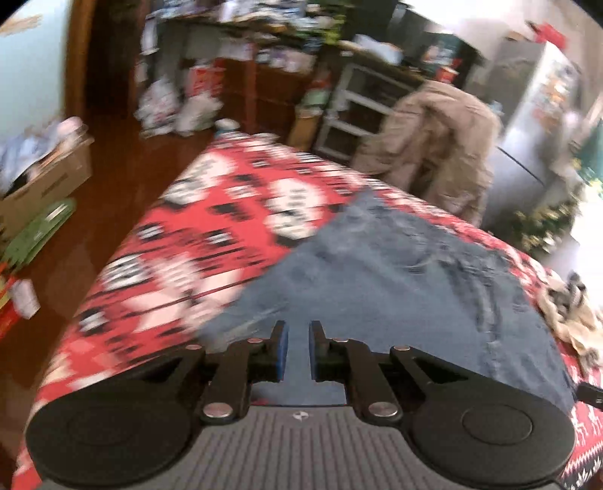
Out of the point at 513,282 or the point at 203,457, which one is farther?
the point at 513,282

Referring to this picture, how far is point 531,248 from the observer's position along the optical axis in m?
1.223

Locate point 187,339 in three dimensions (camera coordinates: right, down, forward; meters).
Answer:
(-0.083, 0.056, 0.187)

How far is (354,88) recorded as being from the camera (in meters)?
1.482

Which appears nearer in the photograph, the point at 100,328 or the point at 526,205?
the point at 100,328

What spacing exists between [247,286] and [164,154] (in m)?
1.381

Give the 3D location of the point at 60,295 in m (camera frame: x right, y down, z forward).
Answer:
(-0.754, 0.102, 0.634)

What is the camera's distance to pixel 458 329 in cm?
26.9

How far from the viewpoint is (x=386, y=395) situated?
65 mm

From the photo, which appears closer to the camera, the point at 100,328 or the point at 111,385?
the point at 111,385

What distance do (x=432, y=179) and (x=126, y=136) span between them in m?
1.651

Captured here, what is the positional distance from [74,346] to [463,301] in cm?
39.9

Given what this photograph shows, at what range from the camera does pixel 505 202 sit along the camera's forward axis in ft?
4.572

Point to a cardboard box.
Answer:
(45, 177)

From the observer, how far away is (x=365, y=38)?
1031 millimetres

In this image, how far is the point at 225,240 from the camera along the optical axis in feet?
0.876

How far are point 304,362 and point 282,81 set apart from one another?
156.8cm

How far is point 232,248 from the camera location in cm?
26.2
